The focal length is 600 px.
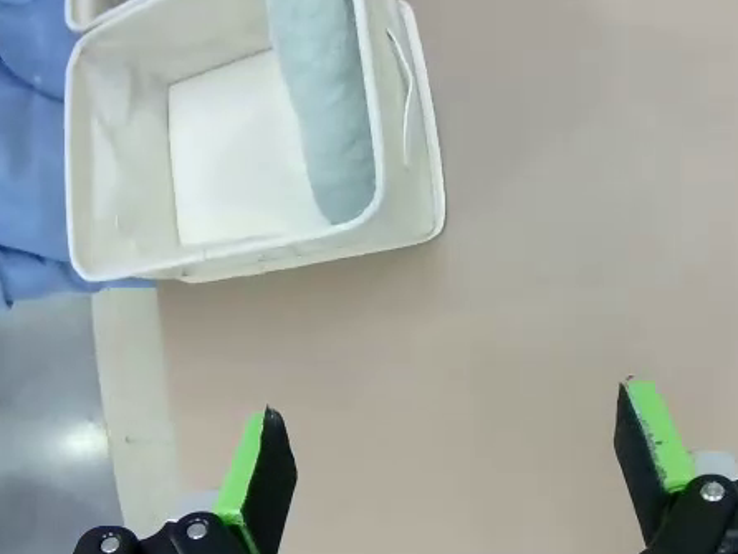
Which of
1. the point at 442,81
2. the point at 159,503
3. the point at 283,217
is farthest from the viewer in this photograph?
the point at 159,503

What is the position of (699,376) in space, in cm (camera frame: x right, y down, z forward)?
(25.4, 8.0, 41.2)

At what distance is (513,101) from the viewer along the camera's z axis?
1.525 feet

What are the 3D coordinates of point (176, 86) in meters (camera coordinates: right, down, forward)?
(-0.202, -0.195, 0.580)

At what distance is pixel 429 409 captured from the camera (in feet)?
1.610

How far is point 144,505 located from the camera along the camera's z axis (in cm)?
173.7

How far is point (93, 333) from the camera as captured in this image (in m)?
1.824

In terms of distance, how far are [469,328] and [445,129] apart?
165 millimetres

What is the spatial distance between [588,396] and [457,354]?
0.111 m

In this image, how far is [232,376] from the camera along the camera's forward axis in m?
0.560

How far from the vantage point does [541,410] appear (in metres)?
0.457

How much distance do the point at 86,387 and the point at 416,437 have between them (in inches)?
66.21

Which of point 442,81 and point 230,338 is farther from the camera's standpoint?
point 230,338

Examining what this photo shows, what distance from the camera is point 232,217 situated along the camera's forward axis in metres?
0.553

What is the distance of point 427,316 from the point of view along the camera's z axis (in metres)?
0.491

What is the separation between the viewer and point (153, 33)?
477mm

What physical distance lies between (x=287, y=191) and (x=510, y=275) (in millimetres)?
211

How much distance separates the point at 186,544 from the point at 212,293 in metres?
0.486

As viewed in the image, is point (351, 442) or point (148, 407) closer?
point (351, 442)

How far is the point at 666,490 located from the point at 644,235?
1.220ft

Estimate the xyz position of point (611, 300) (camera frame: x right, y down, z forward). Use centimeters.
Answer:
(18.7, 1.9, 43.8)

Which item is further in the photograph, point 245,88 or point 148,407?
point 148,407

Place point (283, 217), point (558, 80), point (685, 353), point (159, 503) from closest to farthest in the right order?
point (685, 353)
point (558, 80)
point (283, 217)
point (159, 503)
